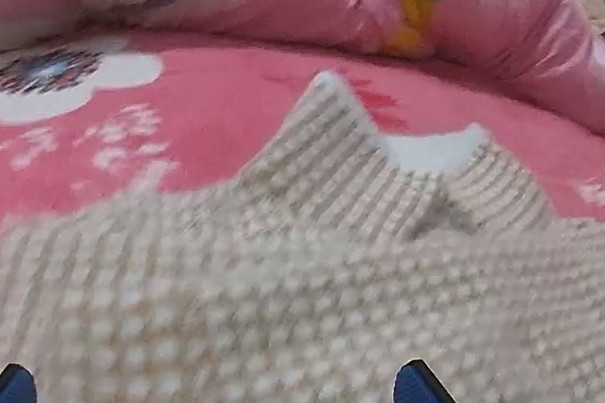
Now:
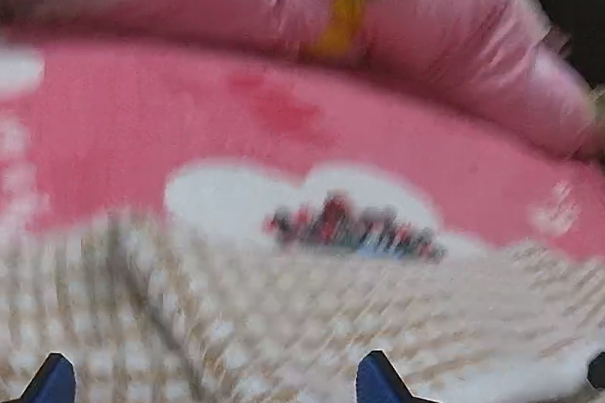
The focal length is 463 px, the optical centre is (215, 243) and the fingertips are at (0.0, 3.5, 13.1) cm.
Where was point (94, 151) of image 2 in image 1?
[211, 129]
